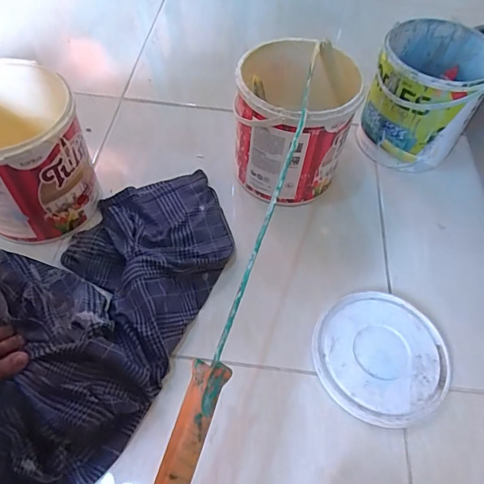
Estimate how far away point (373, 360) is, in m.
0.546
